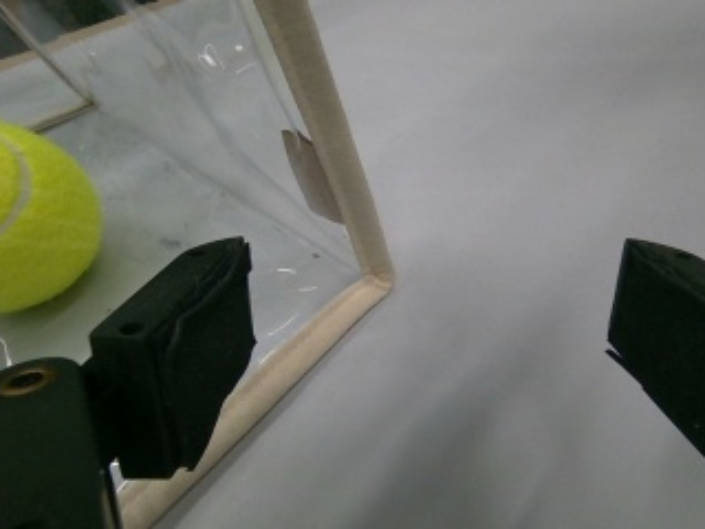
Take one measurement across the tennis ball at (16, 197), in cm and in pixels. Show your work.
True size ≈ 6.2 cm
Opposite edges: (16, 126), (16, 309)
Size in pixels = 309 - 126 = 183 px
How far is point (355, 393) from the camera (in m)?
0.146
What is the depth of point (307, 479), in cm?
12.9
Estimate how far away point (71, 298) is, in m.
0.183
